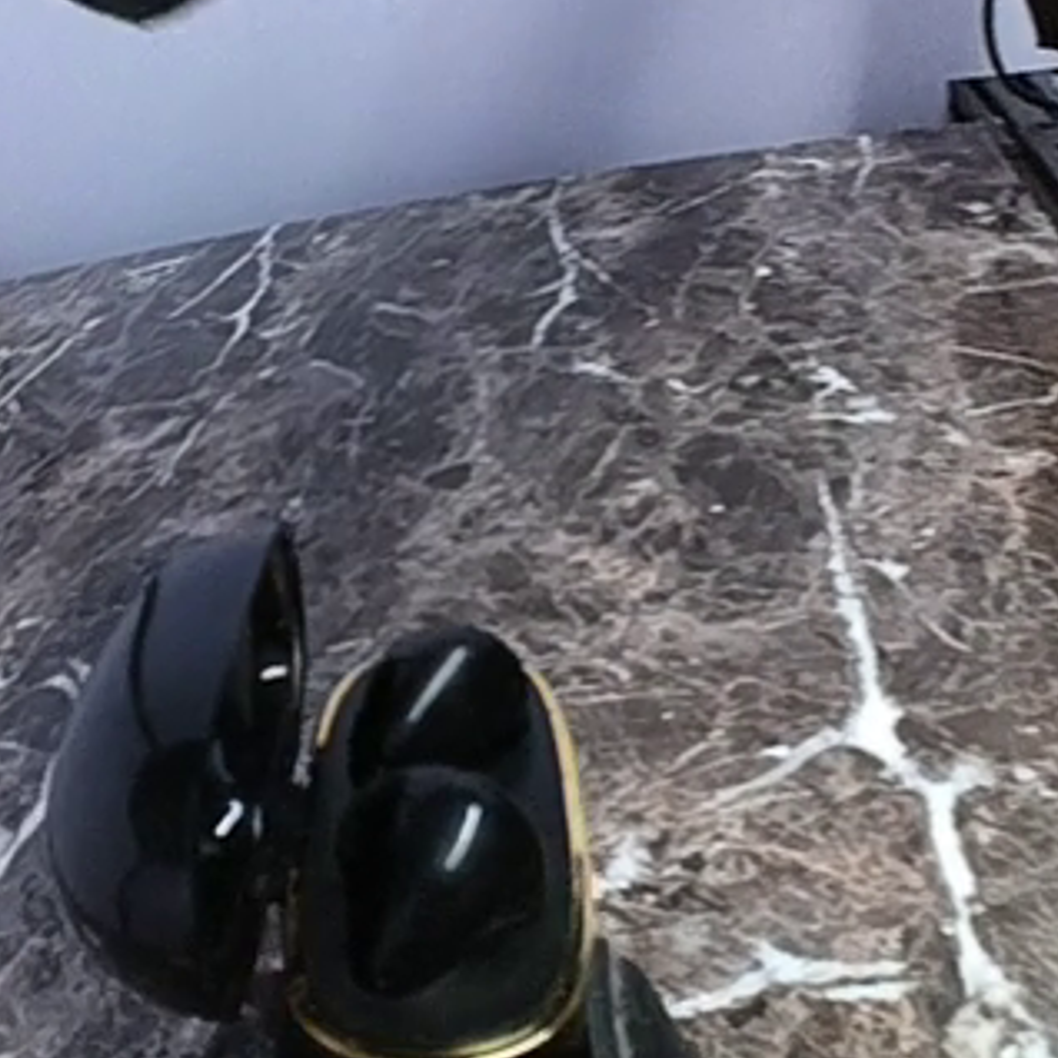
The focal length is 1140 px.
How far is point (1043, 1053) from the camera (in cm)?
16.3
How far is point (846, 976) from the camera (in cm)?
19.2
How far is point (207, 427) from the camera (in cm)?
46.6
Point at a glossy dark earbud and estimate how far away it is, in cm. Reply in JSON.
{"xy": [450, 690], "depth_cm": 9.0}
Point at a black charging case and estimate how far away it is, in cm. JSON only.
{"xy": [420, 856], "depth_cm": 7.4}
